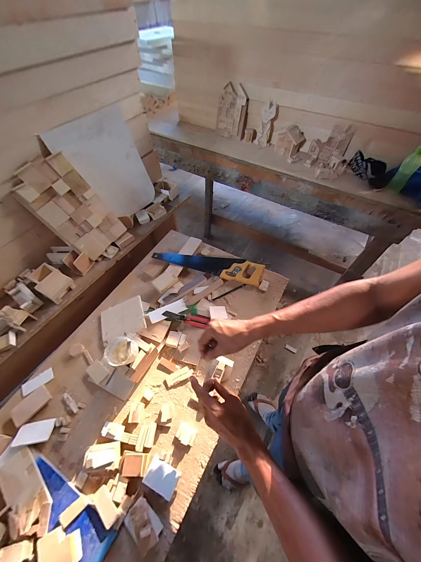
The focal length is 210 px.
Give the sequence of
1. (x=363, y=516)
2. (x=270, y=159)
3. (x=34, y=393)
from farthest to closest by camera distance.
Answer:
1. (x=270, y=159)
2. (x=34, y=393)
3. (x=363, y=516)

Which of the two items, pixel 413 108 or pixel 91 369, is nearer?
pixel 91 369

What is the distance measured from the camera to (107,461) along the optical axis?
0.477 metres

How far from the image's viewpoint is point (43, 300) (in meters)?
0.706

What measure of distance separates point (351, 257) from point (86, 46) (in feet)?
6.389

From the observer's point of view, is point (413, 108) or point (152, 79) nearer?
point (413, 108)

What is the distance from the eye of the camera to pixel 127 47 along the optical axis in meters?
0.680

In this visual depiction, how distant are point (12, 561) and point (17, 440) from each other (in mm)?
198

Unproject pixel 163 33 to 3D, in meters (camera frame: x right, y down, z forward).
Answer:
(-0.305, -1.615, 1.398)

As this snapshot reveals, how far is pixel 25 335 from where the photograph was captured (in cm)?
64.6

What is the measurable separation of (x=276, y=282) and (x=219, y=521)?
3.633 feet

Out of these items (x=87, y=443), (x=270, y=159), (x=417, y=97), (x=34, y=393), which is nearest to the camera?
(x=87, y=443)

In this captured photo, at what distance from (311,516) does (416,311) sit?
1.016 feet

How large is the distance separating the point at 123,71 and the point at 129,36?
8.9 centimetres

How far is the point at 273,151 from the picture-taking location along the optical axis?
1315mm

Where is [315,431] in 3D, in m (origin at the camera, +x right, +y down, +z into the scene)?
(0.154, 0.221, 0.313)

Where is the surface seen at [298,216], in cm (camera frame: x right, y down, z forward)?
(82.5, -60.1, 200.1)

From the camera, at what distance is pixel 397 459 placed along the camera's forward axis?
199 millimetres

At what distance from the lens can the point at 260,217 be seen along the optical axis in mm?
2052

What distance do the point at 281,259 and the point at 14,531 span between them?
1.733 meters

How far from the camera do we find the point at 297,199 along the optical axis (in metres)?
1.243

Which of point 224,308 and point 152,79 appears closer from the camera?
point 224,308

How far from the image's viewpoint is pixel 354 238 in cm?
179.8
